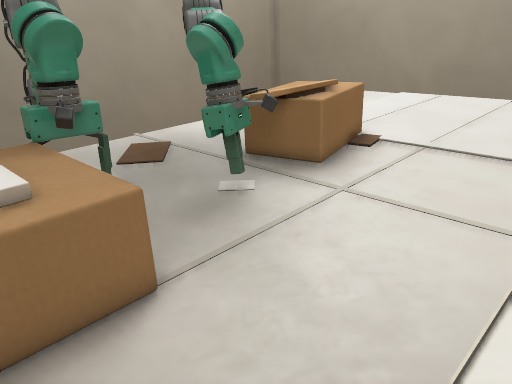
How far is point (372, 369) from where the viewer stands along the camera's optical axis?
1.149ft

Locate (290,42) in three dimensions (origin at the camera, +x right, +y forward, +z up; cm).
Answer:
(27.5, 321.3, 119.3)

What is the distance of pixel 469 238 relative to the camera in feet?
1.822

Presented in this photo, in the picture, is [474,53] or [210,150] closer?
[210,150]

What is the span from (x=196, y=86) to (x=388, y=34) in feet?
4.409

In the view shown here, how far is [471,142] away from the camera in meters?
0.969

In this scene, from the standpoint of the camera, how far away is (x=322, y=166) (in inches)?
34.32

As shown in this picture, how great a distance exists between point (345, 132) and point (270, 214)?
0.438 metres

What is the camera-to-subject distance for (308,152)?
895 mm

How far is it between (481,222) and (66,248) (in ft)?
1.831

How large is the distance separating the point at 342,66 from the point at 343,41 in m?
0.172

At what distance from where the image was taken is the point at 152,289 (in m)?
0.464

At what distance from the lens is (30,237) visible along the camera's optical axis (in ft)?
1.160

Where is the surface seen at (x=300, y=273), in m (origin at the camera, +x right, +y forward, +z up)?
(0.054, 0.493, -0.100)

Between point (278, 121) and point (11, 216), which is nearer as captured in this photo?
point (11, 216)

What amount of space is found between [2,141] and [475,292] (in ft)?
7.516

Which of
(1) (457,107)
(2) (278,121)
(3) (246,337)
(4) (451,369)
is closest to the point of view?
(4) (451,369)

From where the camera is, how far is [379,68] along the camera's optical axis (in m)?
2.756

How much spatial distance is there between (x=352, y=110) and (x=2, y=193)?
82.6 centimetres

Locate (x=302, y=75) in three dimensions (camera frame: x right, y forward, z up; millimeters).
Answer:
(372, 3225, 933)

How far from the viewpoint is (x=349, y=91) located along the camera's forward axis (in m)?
0.976

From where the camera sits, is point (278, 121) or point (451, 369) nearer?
point (451, 369)

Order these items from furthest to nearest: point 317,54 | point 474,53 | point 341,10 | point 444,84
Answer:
point 317,54, point 341,10, point 444,84, point 474,53
